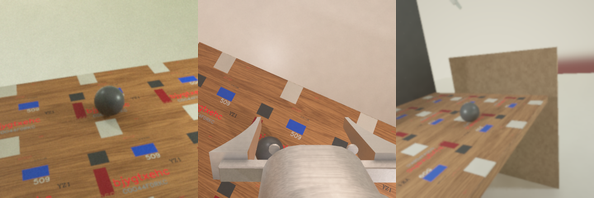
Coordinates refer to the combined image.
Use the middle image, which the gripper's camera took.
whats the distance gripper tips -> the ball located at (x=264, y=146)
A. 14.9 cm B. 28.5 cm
B. 28.5 cm
